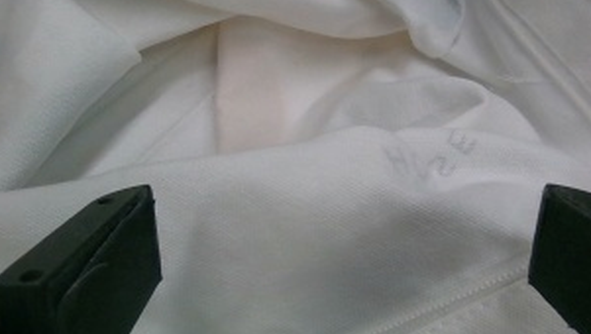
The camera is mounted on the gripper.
the white fabric near [326, 236] observed depth:
120 millimetres
true distance the spot at pixel [350, 213] to the white fabric near [326, 236]:
9 millimetres
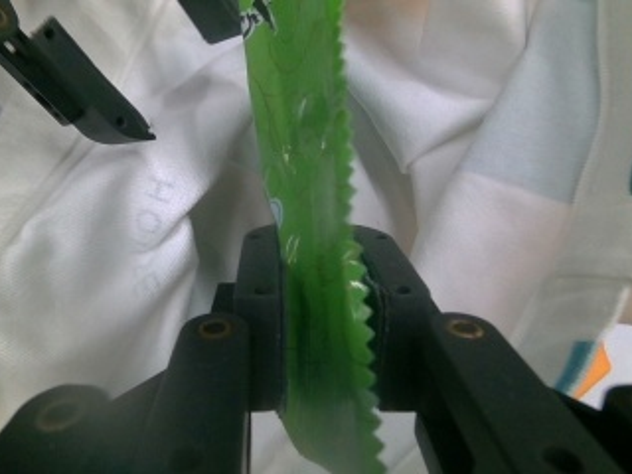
the spot at pixel [172, 332] observed depth:
149 millimetres
true distance the spot at pixel [172, 332] to the spot at pixel [370, 111]:
138 millimetres
